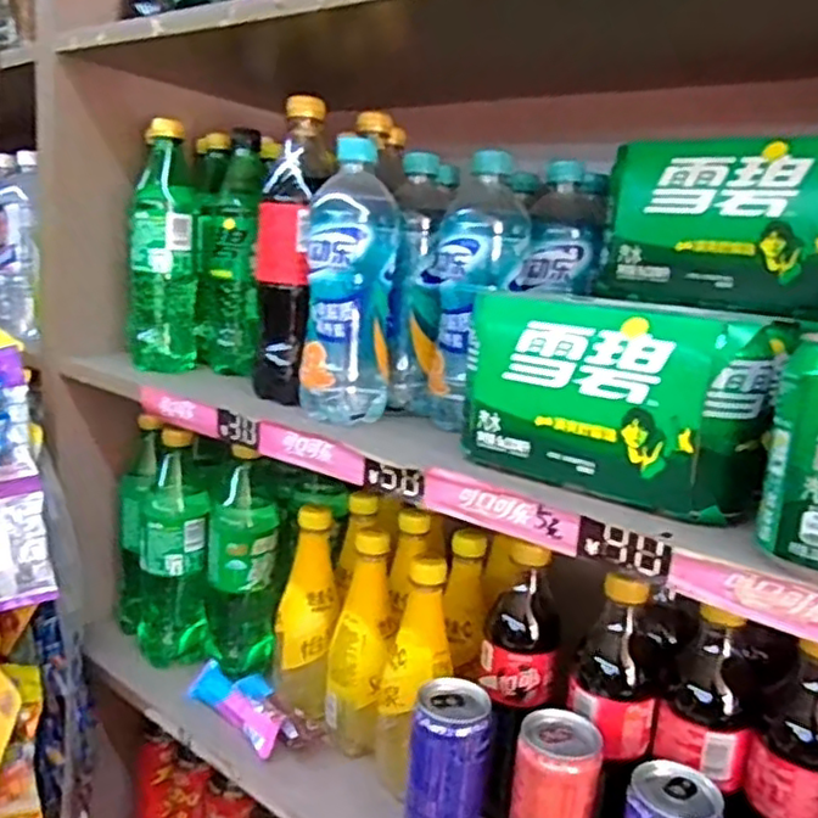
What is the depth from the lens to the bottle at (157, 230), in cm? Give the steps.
Edge pixels: (164, 118), (164, 373)
True size across the view ≈ 25.6 cm
Size in the image = 373 − 118 = 255 px
Focal length ≈ 760 px
Distance = focal length × true size ÷ size in the image = 760 × 25.6 ÷ 255 = 76.3 cm
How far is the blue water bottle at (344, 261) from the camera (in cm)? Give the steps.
Edge pixels: (355, 133), (342, 424)
True size across the view ≈ 23.3 cm
Size in the image = √((355 − 342)² + (424 − 133)²) = 291 px
Distance = focal length × true size ÷ size in the image = 760 × 23.3 ÷ 291 = 60.9 cm
